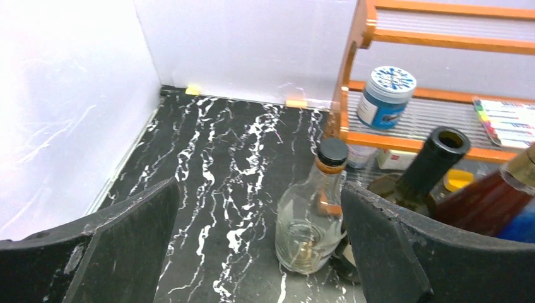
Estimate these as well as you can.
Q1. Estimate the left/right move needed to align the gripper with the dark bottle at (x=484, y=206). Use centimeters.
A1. Approximately 21.3 centimeters right.

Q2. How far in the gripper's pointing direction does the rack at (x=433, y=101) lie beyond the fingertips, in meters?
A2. Approx. 0.273 meters.

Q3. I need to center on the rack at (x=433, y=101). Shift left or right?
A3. Right, as far as I can tell.

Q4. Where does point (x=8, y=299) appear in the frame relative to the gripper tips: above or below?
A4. Point (x=8, y=299) appears below the gripper tips in the frame.

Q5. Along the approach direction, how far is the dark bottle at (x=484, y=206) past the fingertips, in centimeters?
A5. Around 4.3 centimeters forward.

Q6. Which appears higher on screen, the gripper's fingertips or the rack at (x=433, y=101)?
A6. The rack at (x=433, y=101) is higher in the picture.

